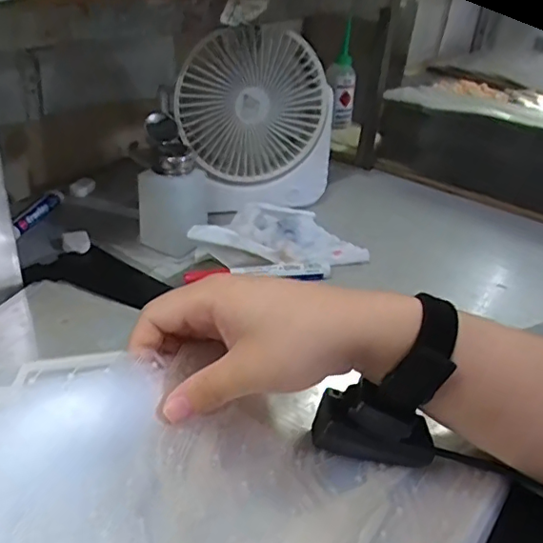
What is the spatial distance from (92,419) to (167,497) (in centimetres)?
5.5

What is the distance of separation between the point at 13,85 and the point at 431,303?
528mm

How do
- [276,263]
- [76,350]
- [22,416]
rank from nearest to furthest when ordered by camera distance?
[22,416] < [76,350] < [276,263]

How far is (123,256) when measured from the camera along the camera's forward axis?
55.3 centimetres

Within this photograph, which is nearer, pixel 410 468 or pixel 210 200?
pixel 410 468

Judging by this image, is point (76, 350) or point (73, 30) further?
point (76, 350)

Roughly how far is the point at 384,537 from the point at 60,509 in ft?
0.555

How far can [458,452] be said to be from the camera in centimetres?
35.4

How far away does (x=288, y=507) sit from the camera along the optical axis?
1.003ft

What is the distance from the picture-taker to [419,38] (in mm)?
1299

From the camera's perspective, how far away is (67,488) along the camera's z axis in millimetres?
254

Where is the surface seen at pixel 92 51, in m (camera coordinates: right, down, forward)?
(-0.220, -0.271, 0.684)

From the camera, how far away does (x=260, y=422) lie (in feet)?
1.130

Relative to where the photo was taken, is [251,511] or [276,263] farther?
[276,263]

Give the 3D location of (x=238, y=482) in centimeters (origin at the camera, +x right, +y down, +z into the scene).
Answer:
(-1.8, 11.7, 30.6)

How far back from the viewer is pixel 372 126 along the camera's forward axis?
2.481 feet

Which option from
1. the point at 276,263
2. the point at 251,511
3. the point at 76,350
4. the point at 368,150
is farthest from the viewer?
the point at 368,150

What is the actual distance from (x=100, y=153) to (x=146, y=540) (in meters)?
0.609

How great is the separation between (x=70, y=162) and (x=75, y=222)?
0.472 feet

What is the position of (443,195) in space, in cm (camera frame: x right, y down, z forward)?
(24.2, -10.7, 78.1)

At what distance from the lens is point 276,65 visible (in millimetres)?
575

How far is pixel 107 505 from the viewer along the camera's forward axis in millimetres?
260

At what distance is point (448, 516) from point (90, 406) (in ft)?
0.688
